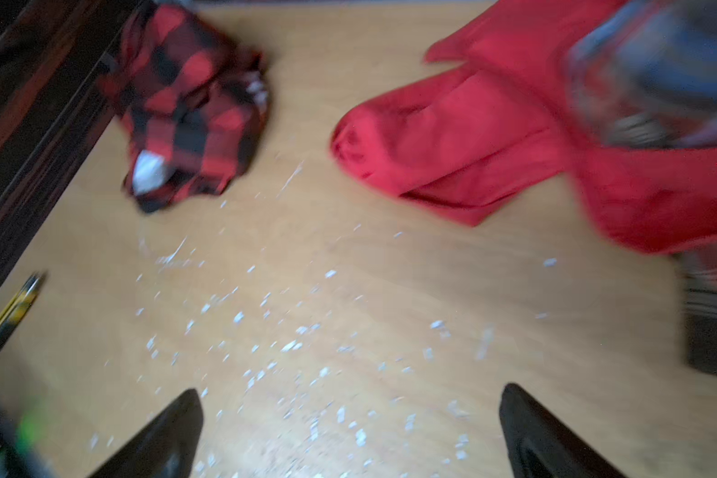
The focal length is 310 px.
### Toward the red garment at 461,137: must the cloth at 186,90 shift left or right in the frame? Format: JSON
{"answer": "right"}

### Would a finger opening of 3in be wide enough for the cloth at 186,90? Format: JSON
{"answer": false}

